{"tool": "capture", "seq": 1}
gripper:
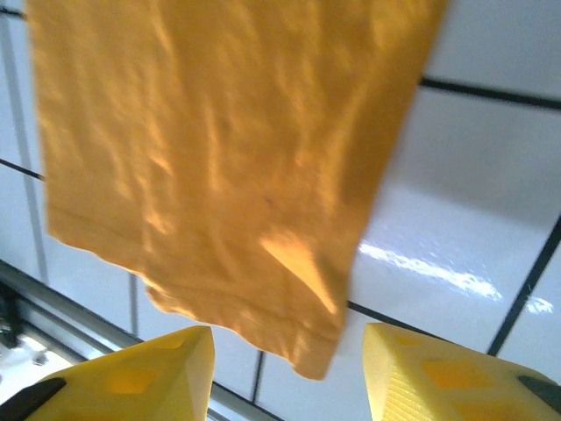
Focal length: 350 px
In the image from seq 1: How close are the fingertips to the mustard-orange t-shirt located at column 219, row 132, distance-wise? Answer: approximately 10.3 cm
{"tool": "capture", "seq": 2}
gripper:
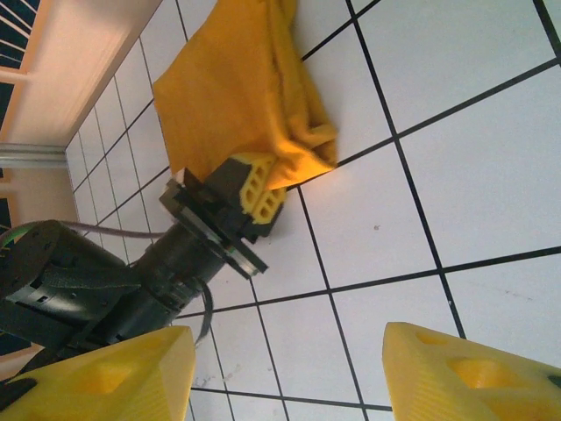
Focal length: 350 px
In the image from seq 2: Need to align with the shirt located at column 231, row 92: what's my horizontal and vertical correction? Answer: left by 5.2 cm; up by 2.7 cm
